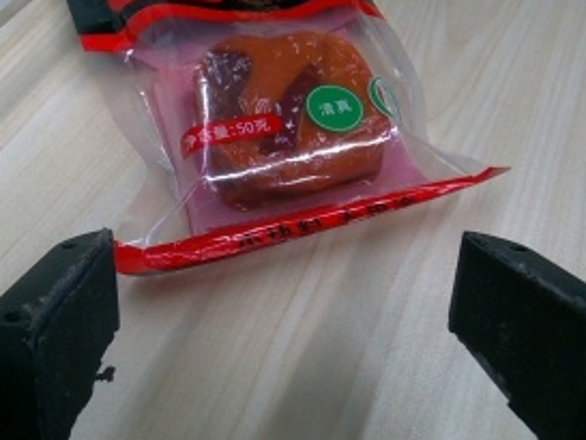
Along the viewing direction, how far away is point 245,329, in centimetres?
About 13.0 centimetres.
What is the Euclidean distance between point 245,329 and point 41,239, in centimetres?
About 6.6 centimetres.
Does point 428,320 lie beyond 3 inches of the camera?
Yes.
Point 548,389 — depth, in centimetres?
About 7.7 centimetres.
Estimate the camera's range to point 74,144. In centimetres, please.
About 14.8 centimetres.
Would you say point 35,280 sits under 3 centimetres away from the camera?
No.
